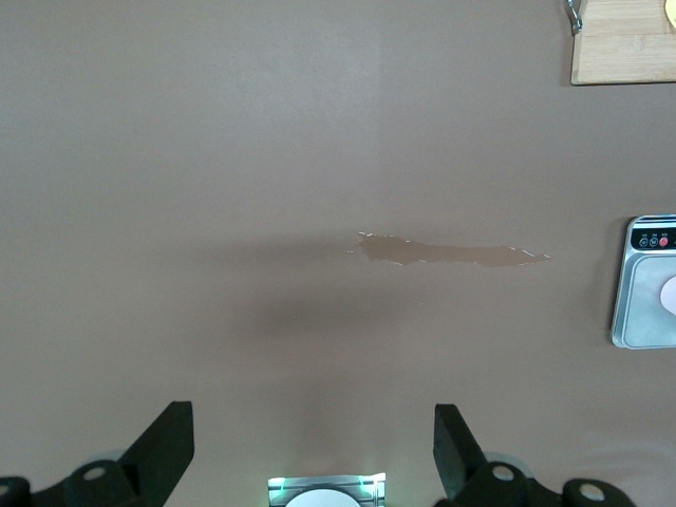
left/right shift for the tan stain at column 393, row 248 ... 8.3 centimetres to the right.
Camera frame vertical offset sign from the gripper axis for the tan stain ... Up.
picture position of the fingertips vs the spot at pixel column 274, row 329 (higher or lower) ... Lower.
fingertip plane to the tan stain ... 42.0 centimetres.
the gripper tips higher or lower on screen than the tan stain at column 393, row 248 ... Lower.
